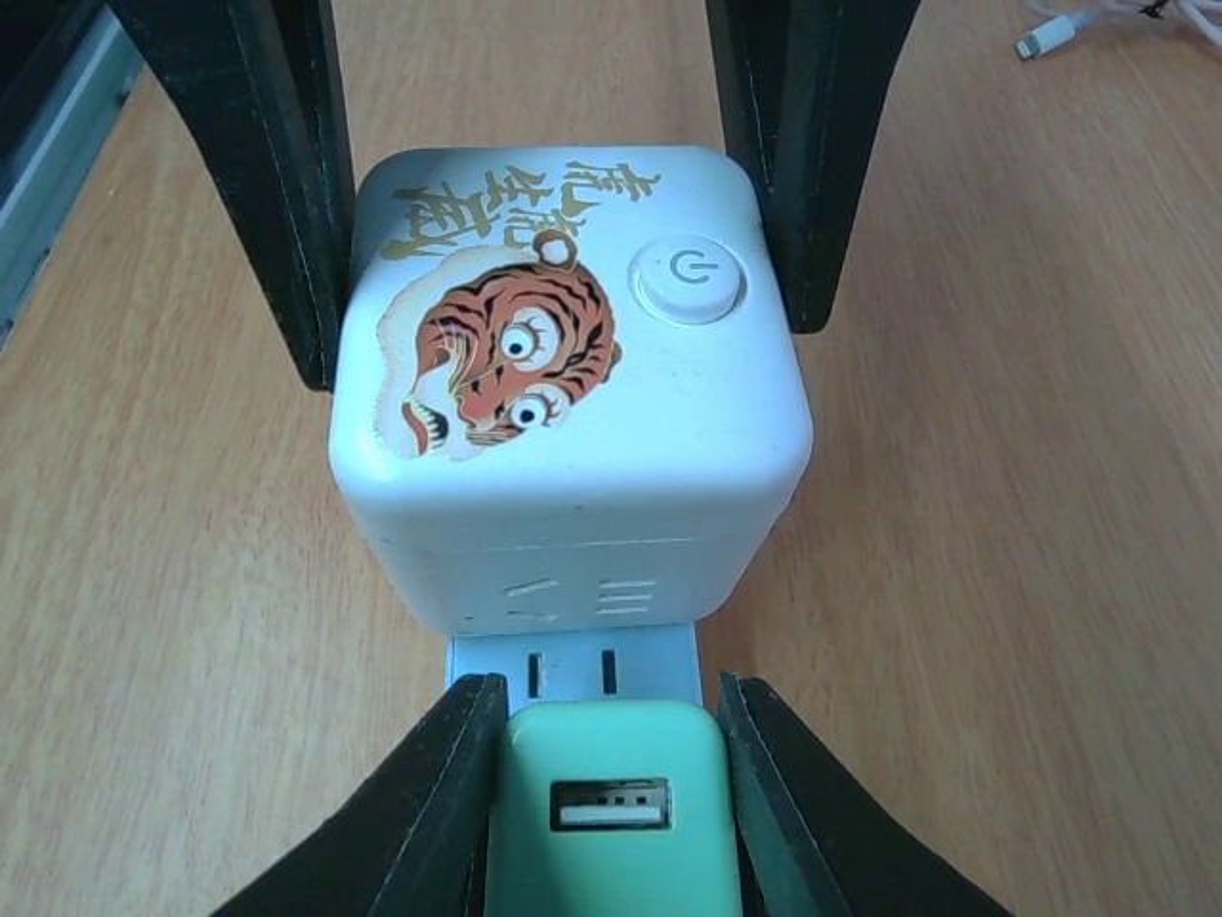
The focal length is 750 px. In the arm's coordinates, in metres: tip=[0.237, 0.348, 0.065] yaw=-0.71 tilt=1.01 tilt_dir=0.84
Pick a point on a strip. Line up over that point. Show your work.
Strip: at (573, 669)
Spot straight below the gripper: (610, 719)
Gap right in the image ≈ -0.005 m
Gap up in the image ≈ 0.014 m
Image right, in the arm's axes = (cos(yaw), sin(yaw)) = (cos(-0.71), sin(-0.71)) = (0.758, -0.652)
Image up, in the arm's axes = (-sin(yaw), cos(yaw)) = (0.652, 0.758)
Move = gap right × image right + gap up × image up = -0.005 × (0.758, -0.652) + 0.014 × (0.652, 0.758) = (0.005, 0.014) m
New position = tip + move = (0.237, 0.348) + (0.005, 0.014) = (0.242, 0.362) m
Distance to move = √(0.005² + 0.014²) = 0.015 m
Lined up already (within 0.02 m)? 0.015 < 0.02, so yes
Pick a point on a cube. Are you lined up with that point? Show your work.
Cube: at (566, 402)
Spot straight below the gripper: (610, 719)
Gap right in the image ≈ -0.006 m
Gap up in the image ≈ 0.027 m
Image right, in the arm's axes = (cos(yaw), sin(yaw)) = (cos(-0.71), sin(-0.71)) = (0.758, -0.652)
Image up, in the arm's axes = (-sin(yaw), cos(yaw)) = (0.652, 0.758)
Move = gap right × image right + gap up × image up = -0.006 × (0.758, -0.652) + 0.027 × (0.652, 0.758) = (0.013, 0.024) m
New position = tip + move = (0.237, 0.348) + (0.013, 0.024) = (0.250, 0.372) m
Distance to move = √(0.013² + 0.024²) = 0.027 m
Lined up (within 0.02 m)? 0.027 ≥ 0.02, so no
